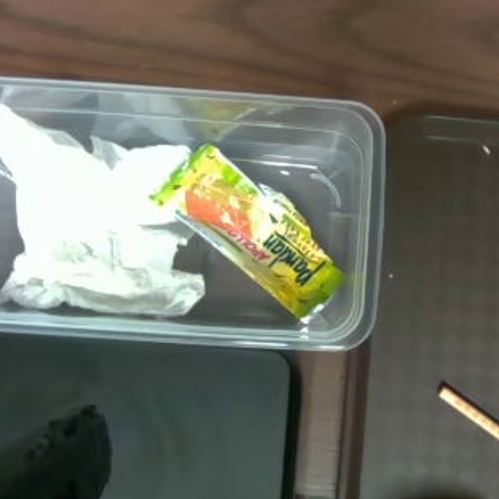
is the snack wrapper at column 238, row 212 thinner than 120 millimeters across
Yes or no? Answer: yes
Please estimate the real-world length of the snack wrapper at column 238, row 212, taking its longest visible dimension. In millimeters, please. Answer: 132 millimeters
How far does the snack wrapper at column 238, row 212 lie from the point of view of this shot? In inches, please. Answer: 14 inches
